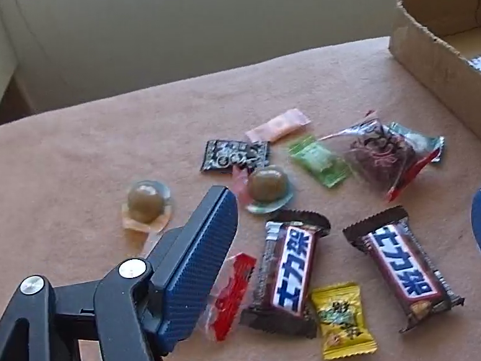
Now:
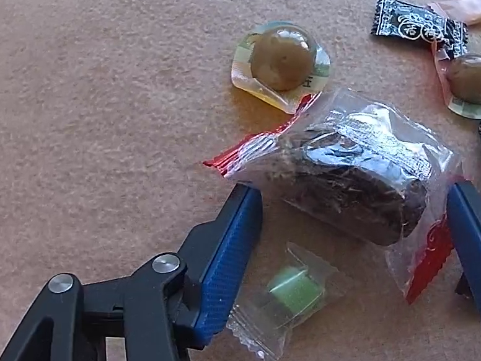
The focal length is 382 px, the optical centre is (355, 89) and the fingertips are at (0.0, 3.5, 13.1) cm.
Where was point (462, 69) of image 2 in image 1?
[255, 180]
